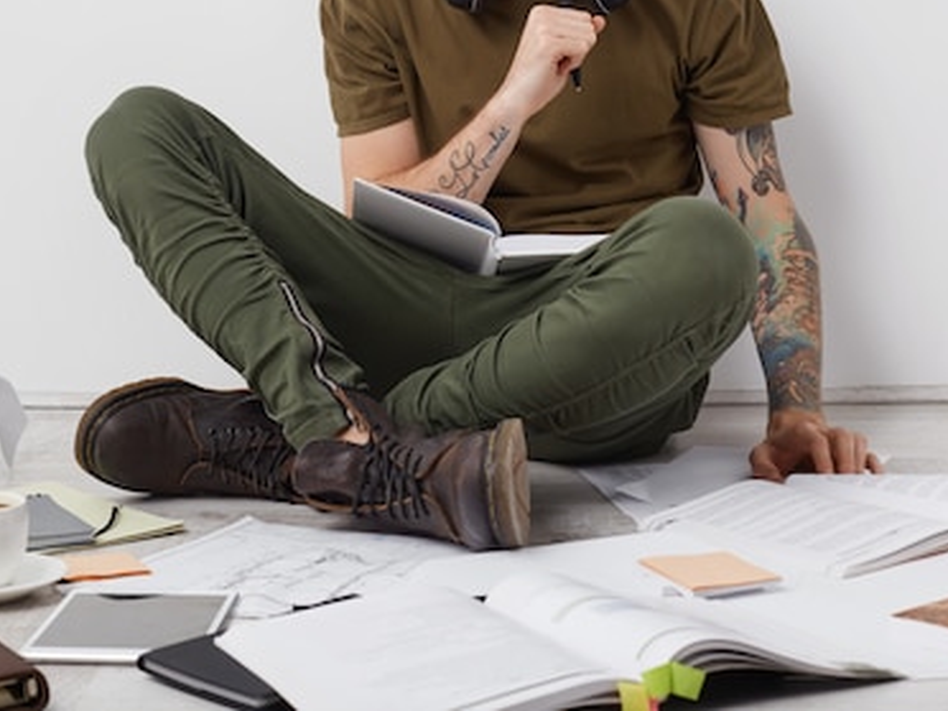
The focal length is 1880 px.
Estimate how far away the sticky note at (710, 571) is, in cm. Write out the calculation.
Edges: (653, 574), (775, 574)
Actual span ≈ 11.0 cm
Span in the image = 775 - 653 = 122 px
Distance from the camera = focal length × actual span / span in the image = 1880 × 11.0 / 122 = 169.5 cm
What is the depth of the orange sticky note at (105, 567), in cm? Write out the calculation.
Edges: (63, 575), (147, 567)
Actual span ≈ 8.0 cm
Span in the image = √((147 - 63)² + (575 - 567)²) = 84 px
Distance from the camera = focal length × actual span / span in the image = 1880 × 8.0 / 84 = 179.0 cm
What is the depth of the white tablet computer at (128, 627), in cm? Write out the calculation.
Edges: (38, 626), (224, 626)
Actual span ≈ 15.7 cm
Span in the image = 224 - 38 = 186 px
Distance from the camera = focal length × actual span / span in the image = 1880 × 15.7 / 186 = 158.7 cm
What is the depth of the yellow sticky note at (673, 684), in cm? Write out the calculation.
Edges: (641, 680), (705, 679)
Actual span ≈ 4.6 cm
Span in the image = √((705 - 641)² + (680 - 679)²) = 64 px
Distance from the camera = focal length × actual span / span in the image = 1880 × 4.6 / 64 = 135.1 cm
